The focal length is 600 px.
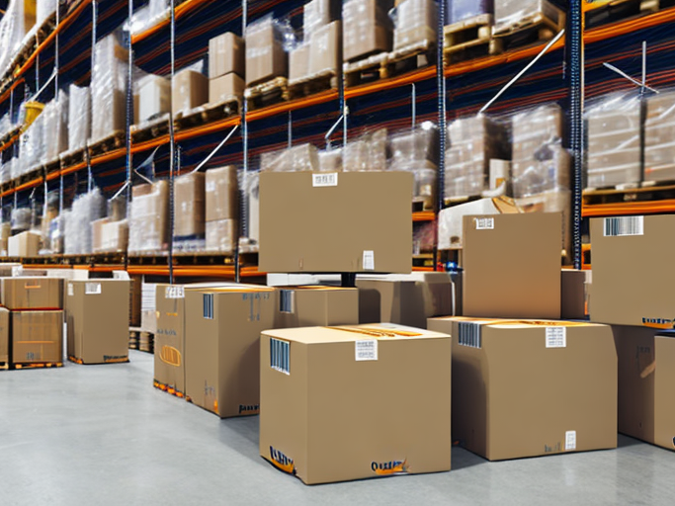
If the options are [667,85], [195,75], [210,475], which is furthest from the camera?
[195,75]

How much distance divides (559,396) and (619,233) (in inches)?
26.8

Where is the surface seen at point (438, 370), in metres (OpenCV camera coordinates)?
(0.35, 0.41, 2.09)

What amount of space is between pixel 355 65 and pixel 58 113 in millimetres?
5088

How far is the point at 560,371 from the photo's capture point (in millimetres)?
2263

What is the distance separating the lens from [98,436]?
2.53 metres

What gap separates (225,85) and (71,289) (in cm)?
205

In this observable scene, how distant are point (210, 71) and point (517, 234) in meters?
3.46

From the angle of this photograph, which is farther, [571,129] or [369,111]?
[369,111]

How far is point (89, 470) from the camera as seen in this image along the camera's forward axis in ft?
6.83

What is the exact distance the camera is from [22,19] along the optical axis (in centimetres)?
900

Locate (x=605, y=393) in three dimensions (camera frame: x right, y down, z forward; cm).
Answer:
(104, 55, 233)

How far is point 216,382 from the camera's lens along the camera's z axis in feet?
9.35

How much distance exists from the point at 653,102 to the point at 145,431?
277 cm

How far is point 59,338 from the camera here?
4.35 m

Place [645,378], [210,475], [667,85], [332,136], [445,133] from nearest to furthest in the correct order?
[210,475] → [645,378] → [667,85] → [445,133] → [332,136]

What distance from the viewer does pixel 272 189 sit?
2.69 m

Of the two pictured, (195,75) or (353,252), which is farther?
(195,75)

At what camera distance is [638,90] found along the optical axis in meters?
2.99

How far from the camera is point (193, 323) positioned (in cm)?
310

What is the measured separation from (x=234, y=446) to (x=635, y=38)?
277 cm

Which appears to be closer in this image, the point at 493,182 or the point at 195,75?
the point at 493,182

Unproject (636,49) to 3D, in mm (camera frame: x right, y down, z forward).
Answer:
(1526, -1035, 3040)
